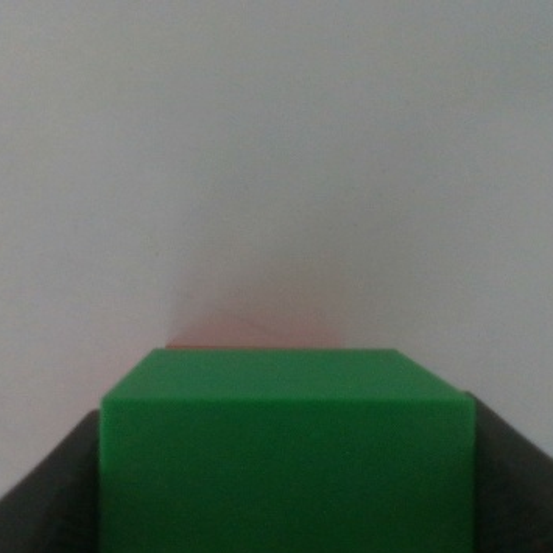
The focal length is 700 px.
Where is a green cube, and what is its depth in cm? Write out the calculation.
Pixel: (287, 454)
Endpoints: (100, 454), (472, 454)
Span in the image = 472 - 100 = 372 px
Actual span ≈ 5.3 cm
Depth = focal length × actual span / span in the image = 700 × 5.3 / 372 = 10.0 cm
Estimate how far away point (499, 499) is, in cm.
9.1
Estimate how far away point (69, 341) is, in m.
0.19
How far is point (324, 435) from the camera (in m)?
0.11
